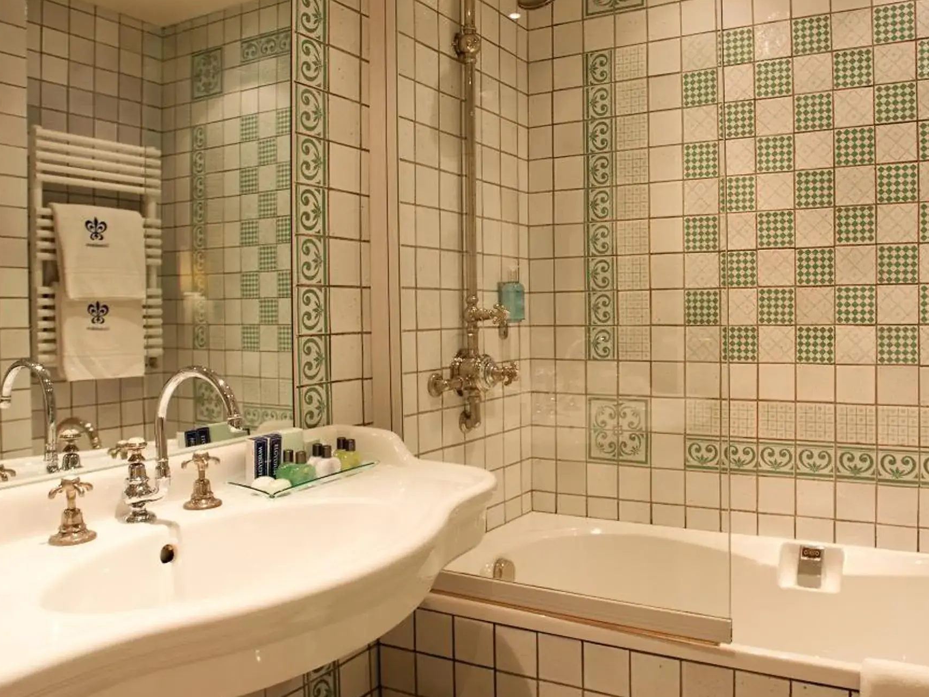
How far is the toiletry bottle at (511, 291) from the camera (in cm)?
212.9
